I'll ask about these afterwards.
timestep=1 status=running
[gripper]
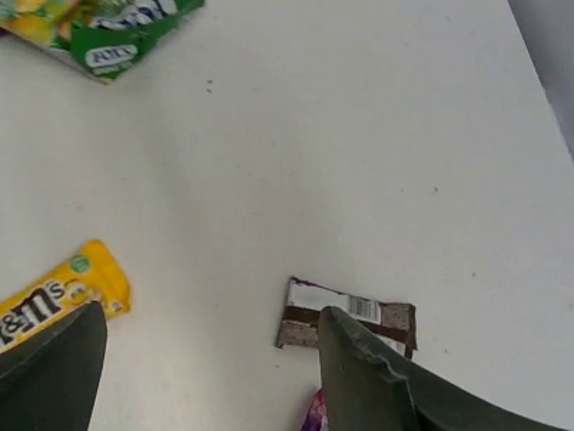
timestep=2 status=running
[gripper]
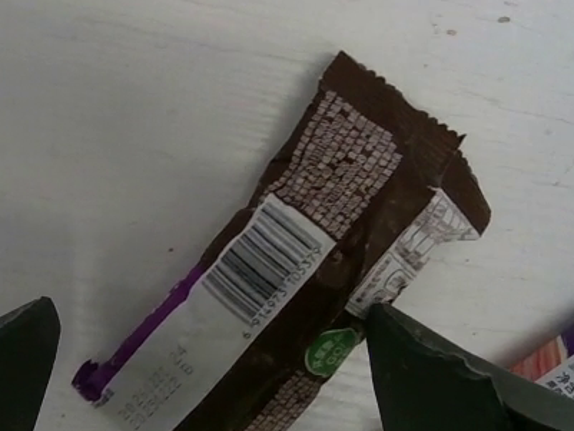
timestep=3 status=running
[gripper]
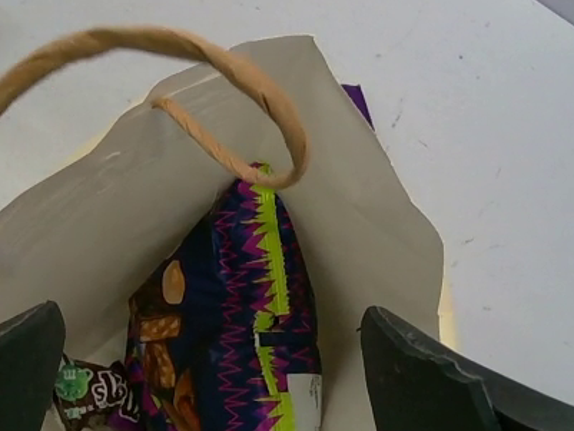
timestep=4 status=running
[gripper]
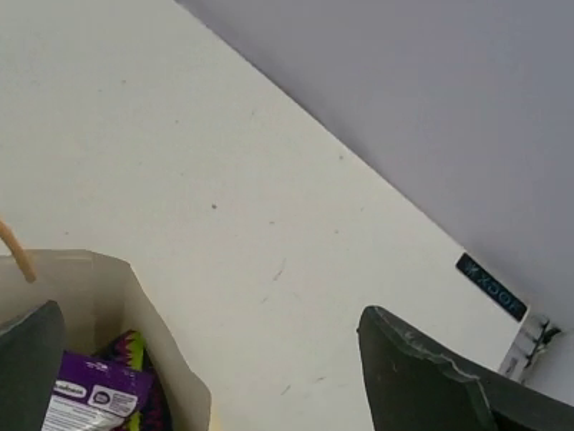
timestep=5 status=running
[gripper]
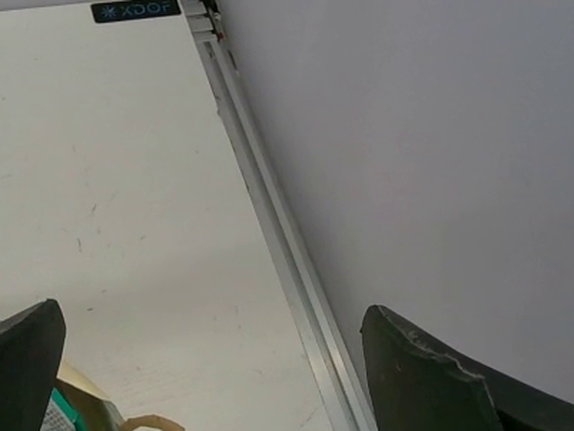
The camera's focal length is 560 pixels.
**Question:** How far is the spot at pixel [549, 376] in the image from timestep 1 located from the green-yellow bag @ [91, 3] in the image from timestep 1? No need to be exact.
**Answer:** About 21 in.

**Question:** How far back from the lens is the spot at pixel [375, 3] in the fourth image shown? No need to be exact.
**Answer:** About 26 in.

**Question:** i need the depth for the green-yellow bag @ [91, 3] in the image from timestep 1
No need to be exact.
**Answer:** About 18 in.

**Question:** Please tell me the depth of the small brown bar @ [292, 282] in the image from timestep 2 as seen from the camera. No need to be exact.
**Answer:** About 6 in.

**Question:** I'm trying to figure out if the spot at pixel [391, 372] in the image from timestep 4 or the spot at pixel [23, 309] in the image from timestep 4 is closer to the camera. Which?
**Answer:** The spot at pixel [391, 372] in the image from timestep 4.

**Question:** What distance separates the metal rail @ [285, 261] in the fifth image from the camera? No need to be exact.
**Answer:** About 24 in.

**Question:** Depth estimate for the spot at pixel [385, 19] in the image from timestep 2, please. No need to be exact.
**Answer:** About 6 in.

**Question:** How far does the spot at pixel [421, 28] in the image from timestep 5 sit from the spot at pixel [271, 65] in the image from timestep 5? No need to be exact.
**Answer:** About 11 in.

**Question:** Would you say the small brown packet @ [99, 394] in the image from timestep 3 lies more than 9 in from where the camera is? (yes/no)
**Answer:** Yes.

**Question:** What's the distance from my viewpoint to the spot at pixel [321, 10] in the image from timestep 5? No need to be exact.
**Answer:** About 20 in.

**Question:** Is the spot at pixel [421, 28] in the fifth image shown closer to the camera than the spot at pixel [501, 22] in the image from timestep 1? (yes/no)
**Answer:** Yes.

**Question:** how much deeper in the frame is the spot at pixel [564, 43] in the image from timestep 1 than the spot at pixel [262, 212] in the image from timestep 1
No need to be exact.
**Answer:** About 5 in.

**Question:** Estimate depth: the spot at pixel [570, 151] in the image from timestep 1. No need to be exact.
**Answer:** About 24 in.

